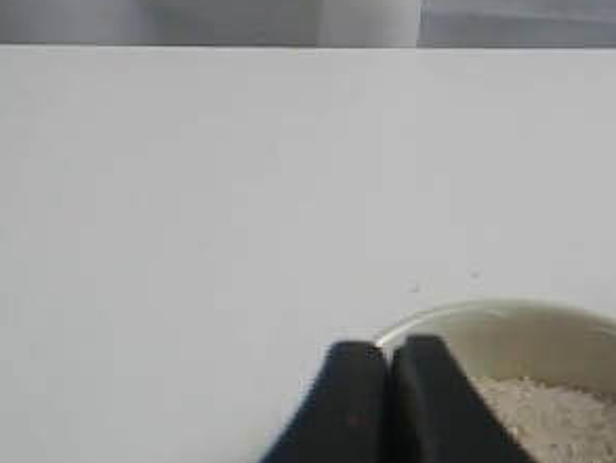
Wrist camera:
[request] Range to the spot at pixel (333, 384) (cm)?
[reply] 10.4 cm or so.
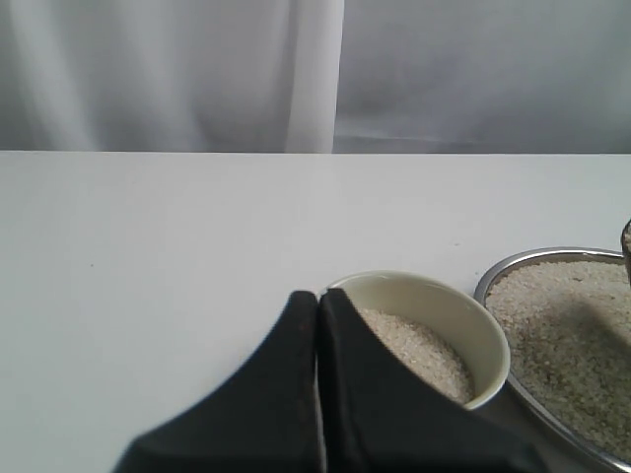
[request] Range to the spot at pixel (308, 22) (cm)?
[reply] 59.9 cm or so.
